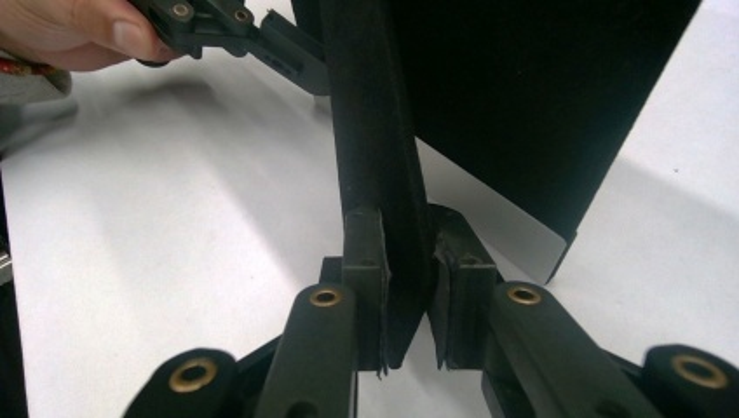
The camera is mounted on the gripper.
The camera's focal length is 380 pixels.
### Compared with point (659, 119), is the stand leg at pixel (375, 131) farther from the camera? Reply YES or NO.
NO

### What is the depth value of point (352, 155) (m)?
Approximately 0.099 m.

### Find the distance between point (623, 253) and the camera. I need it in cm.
About 14.1 cm from the camera.

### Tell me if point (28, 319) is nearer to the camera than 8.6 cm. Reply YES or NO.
NO

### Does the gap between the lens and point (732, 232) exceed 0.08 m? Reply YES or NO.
YES

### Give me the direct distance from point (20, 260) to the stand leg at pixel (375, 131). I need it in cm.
They're about 19.6 cm apart.

